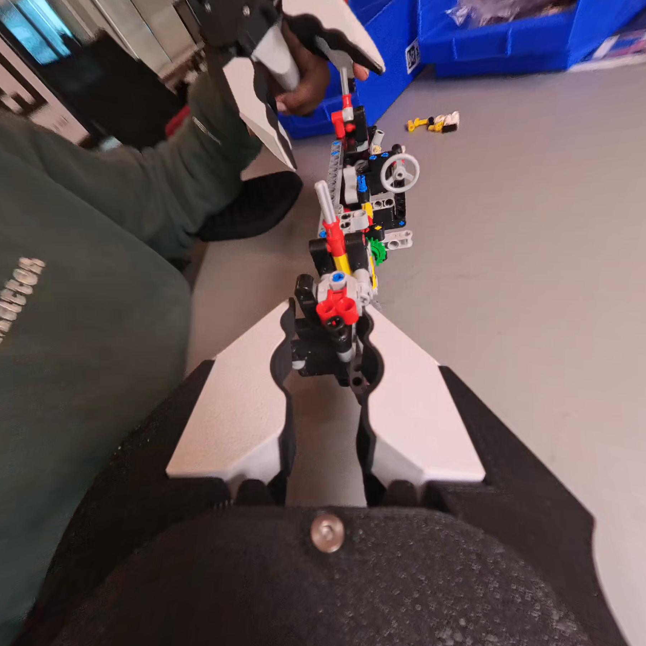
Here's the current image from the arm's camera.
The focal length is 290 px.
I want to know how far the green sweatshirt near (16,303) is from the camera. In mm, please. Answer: 224
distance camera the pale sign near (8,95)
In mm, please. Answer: 576
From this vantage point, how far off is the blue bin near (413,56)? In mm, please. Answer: 442
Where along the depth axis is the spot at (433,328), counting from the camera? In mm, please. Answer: 203
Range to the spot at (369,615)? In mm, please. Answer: 40
